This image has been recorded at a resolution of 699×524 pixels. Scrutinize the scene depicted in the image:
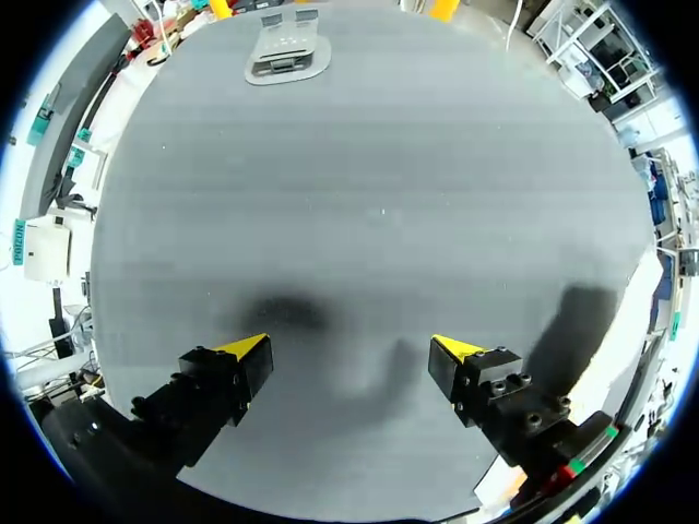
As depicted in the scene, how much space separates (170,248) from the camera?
0.141m

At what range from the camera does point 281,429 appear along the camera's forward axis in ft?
0.457

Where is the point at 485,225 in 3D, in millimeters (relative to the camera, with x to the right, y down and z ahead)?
(101, -23, 152)

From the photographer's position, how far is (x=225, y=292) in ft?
0.467

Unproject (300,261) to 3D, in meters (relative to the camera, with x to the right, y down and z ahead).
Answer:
(-0.032, 0.003, 0.145)

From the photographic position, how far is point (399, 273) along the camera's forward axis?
148 mm

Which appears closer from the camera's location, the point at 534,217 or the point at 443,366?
the point at 443,366

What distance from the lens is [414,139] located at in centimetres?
15.2

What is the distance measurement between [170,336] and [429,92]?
301 mm

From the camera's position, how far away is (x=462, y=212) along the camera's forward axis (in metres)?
0.151

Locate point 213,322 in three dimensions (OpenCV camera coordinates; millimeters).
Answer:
(-100, 48, 141)

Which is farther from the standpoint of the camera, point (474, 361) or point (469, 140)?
point (469, 140)

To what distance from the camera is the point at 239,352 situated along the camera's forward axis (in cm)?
8.4

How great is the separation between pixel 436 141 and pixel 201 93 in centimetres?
22.3

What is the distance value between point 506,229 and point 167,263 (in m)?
0.270

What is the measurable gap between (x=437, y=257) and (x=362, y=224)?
0.056m

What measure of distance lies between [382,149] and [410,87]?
0.242 ft

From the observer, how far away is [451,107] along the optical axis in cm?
15.6

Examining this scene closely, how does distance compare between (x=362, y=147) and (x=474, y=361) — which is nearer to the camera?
(x=474, y=361)

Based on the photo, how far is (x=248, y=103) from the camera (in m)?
0.148

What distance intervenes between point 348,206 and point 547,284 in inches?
7.47
